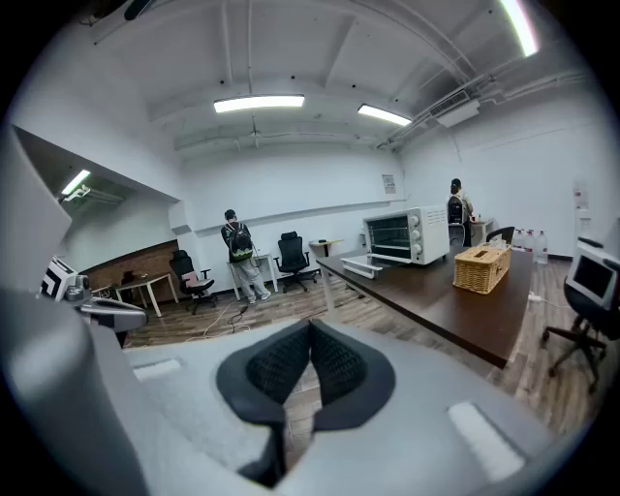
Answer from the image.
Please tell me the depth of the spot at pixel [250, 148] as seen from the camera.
268 centimeters
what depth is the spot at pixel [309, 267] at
330 centimeters
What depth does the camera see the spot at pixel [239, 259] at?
203 centimeters
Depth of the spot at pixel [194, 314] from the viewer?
203 centimeters
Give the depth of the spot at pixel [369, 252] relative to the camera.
93 centimeters
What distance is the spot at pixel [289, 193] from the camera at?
299 centimeters
